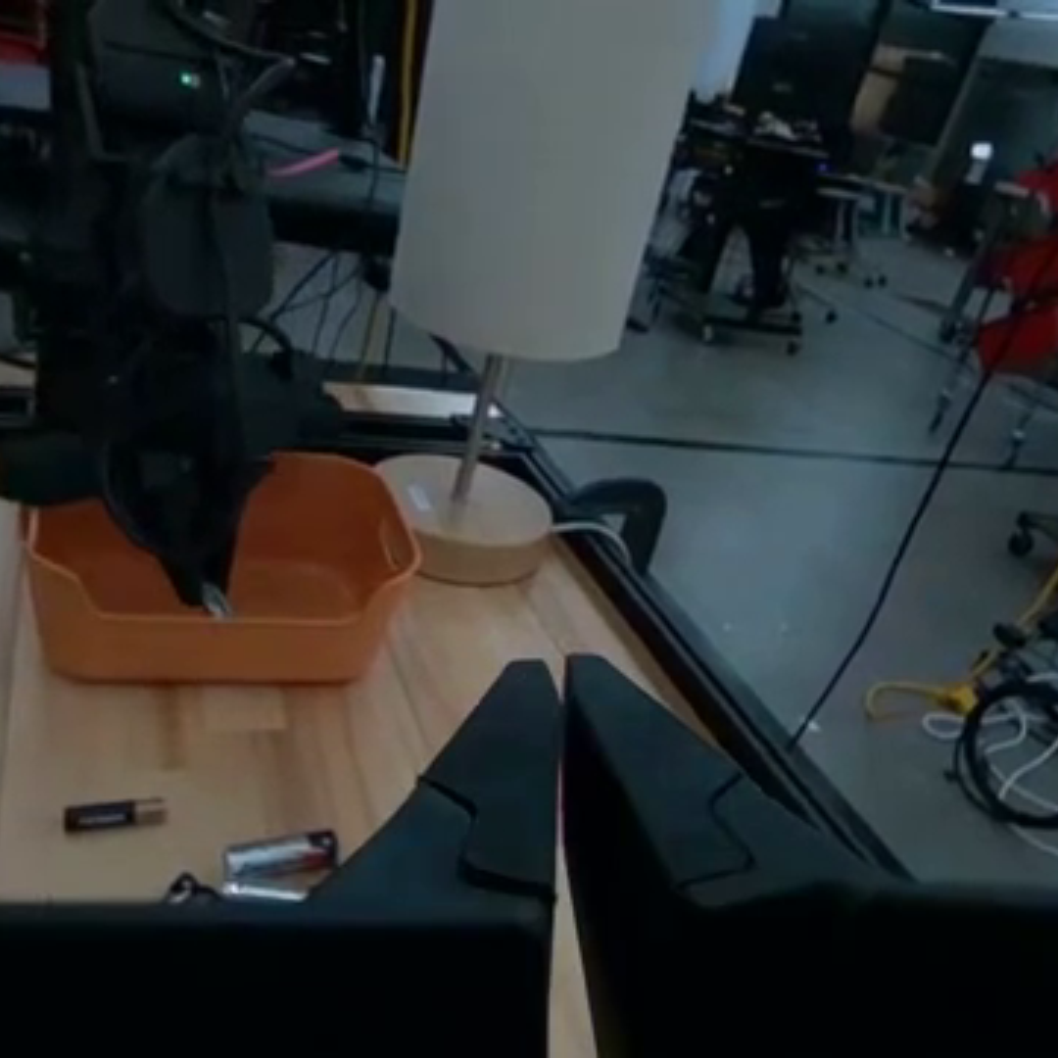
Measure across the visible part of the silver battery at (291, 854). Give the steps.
Real size ≈ 5.0 cm
Endpoints: (223, 866), (336, 847)
Apparent size = √((336 - 223)² + (866 - 847)²) = 115 px
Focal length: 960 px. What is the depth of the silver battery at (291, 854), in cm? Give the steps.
Depth = focal length · real size / apparent size = 960 · 5.0 / 115 = 41.7 cm
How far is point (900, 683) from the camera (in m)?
2.277
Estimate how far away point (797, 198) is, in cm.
439.0
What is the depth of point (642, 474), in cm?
312.1
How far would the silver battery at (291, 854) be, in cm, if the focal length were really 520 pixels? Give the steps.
Depth = focal length · real size / apparent size = 520 · 5.0 / 115 = 22.6 cm
